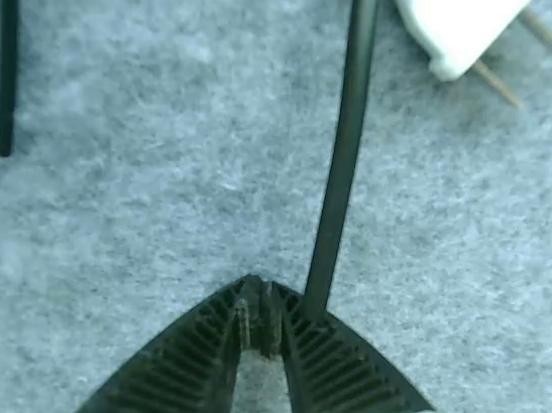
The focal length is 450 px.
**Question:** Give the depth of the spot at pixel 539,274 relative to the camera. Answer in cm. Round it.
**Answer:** 11 cm

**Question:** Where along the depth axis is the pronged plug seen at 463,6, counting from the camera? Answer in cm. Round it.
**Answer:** 8 cm

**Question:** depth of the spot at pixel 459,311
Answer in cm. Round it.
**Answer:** 12 cm

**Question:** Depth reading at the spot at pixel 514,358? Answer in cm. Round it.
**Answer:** 12 cm

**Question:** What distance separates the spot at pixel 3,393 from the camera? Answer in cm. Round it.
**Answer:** 13 cm

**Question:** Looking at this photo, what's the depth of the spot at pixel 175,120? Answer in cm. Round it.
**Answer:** 10 cm

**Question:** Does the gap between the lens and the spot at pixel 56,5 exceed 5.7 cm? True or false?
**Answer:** true

